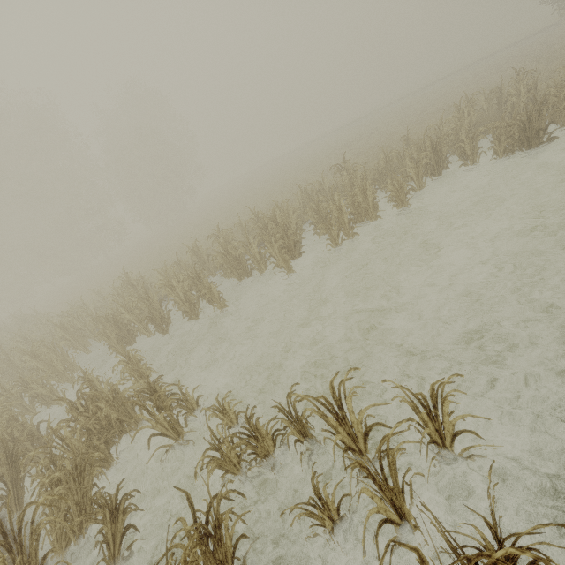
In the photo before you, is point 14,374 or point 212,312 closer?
point 212,312

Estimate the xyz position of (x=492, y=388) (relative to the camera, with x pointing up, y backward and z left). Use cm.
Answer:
(-157, -418, -310)

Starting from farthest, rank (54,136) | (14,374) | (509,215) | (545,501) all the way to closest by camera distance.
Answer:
(54,136)
(14,374)
(509,215)
(545,501)

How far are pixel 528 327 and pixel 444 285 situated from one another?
1895 millimetres

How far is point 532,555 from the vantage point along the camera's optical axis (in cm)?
174

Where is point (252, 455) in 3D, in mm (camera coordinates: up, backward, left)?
(-3101, -5051, 545)

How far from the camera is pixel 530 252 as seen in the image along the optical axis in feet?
20.0

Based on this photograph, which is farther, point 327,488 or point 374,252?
point 374,252

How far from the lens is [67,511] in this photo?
14.7ft

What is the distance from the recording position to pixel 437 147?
9930 millimetres

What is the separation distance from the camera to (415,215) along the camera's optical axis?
32.0 ft

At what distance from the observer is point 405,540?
3.02 meters

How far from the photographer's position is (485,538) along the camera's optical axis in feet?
7.20

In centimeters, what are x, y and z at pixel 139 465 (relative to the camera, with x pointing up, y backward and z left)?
(-387, -596, 303)

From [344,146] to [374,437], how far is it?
2450 centimetres

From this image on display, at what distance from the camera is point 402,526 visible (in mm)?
2969

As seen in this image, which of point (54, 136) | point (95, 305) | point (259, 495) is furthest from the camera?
point (54, 136)

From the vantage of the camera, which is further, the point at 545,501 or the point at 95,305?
the point at 95,305

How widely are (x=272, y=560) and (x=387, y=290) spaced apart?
224 inches

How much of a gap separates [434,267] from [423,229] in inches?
88.3
